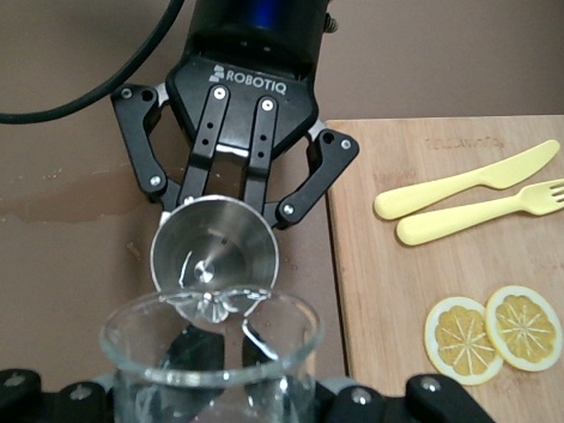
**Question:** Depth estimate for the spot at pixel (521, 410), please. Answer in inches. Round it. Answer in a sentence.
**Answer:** The depth of the spot at pixel (521, 410) is 13 inches.

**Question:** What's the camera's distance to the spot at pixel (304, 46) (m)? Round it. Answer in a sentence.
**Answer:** The spot at pixel (304, 46) lies at roughly 0.23 metres from the camera.

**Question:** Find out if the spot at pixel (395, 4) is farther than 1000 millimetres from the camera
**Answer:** no

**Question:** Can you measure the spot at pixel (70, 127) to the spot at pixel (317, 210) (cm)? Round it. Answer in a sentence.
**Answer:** Taking depth into account, the spot at pixel (70, 127) and the spot at pixel (317, 210) are 22 centimetres apart.

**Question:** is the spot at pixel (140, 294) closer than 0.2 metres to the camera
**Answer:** no

